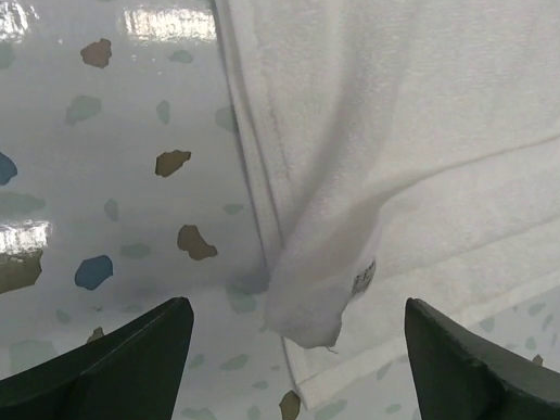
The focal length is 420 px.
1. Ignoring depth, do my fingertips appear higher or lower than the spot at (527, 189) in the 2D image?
The fingertips are lower in the 2D image.
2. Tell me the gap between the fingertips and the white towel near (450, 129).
Around 12.7 cm, I'd say.
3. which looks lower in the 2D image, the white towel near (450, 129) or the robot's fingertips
The robot's fingertips are lower in the 2D image.
